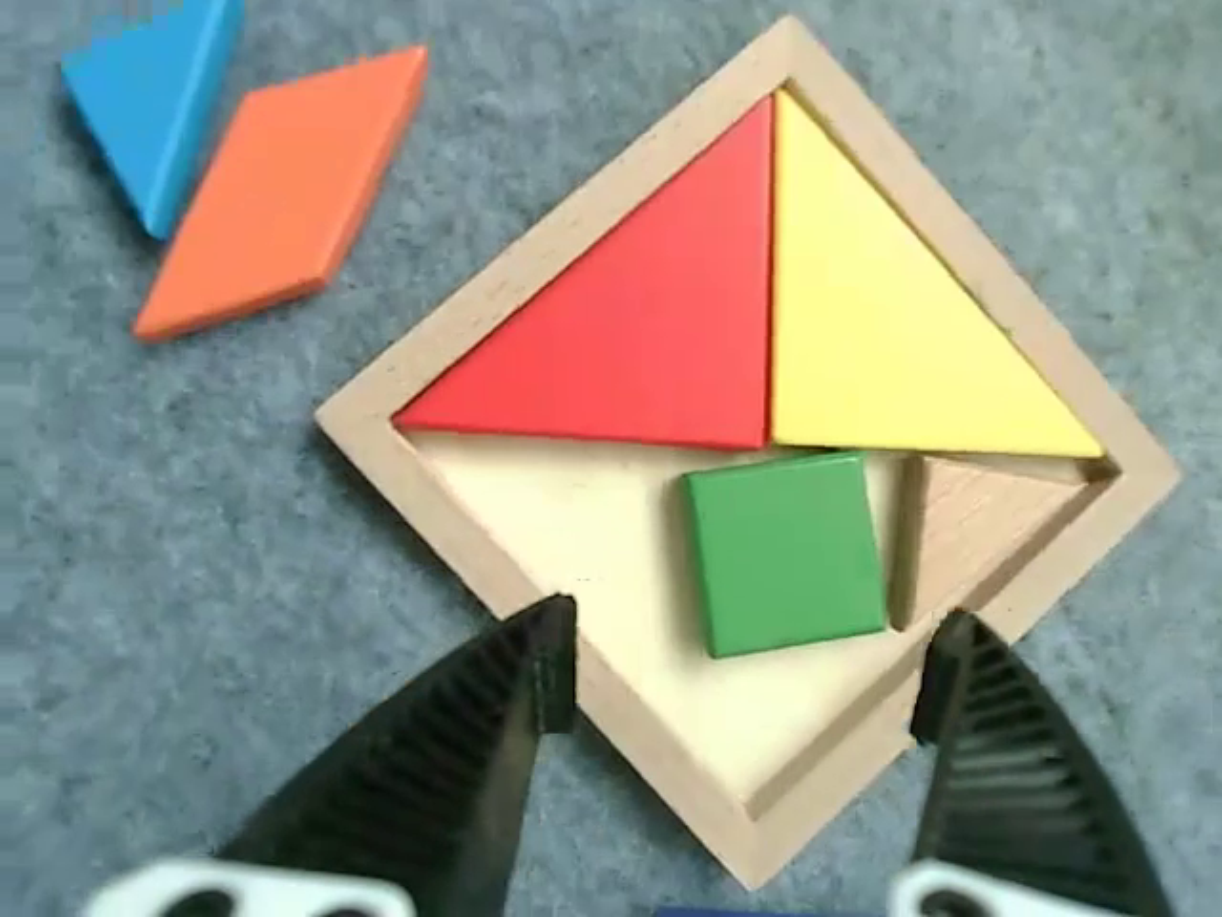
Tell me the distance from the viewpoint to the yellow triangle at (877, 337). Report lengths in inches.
About 6.6 in.

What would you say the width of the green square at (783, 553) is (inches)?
About 1.4 in.

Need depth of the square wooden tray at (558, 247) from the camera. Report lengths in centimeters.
About 15.9 cm.

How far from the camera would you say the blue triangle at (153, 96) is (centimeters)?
About 14.9 cm.

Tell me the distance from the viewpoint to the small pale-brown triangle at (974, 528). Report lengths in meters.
About 0.171 m.

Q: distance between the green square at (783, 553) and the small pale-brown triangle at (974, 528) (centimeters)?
About 4.0 cm.

